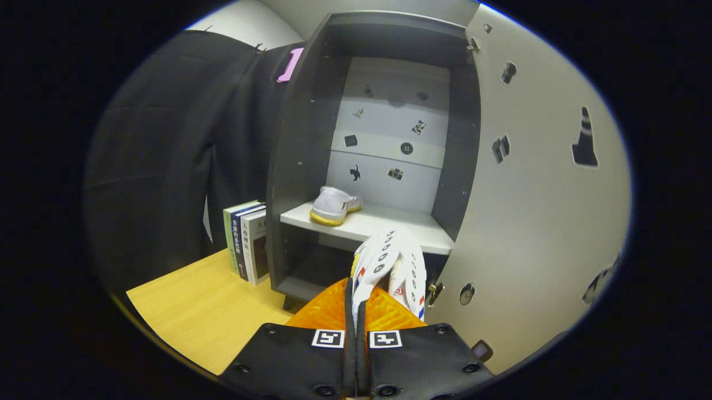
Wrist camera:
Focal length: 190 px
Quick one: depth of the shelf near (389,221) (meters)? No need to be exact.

Approx. 0.41 meters.

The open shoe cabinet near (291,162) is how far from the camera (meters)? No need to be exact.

Approx. 0.35 meters.

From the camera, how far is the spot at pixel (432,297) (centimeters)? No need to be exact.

Approx. 27 centimeters.

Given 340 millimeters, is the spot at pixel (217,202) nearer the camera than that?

No.

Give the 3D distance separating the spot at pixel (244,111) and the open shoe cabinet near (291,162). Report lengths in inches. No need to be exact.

Approx. 22 inches.

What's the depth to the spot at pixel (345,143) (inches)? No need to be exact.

Approx. 22 inches.

